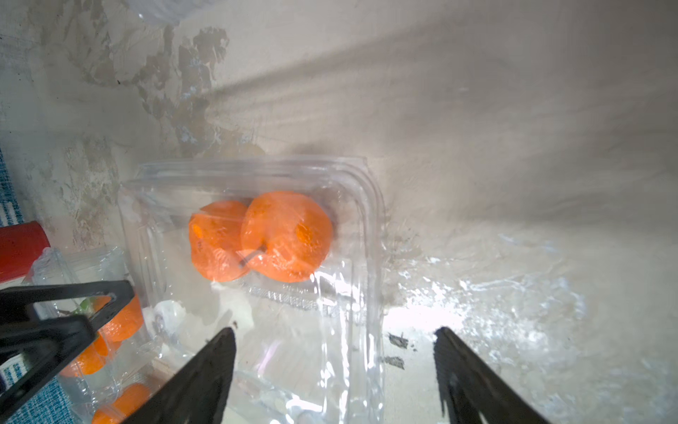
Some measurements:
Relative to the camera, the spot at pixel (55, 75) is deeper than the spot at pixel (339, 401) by 10.3 cm.
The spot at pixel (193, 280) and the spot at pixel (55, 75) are 31.3 cm apart.
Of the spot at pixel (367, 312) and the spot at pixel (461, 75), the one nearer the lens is the spot at pixel (461, 75).
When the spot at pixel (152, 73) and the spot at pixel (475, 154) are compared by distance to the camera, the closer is the spot at pixel (475, 154).
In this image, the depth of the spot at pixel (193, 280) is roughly 26.0 cm.
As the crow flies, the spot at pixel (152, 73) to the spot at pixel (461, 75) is 26.1 cm.
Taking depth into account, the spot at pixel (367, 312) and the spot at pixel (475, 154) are 11.8 cm apart.
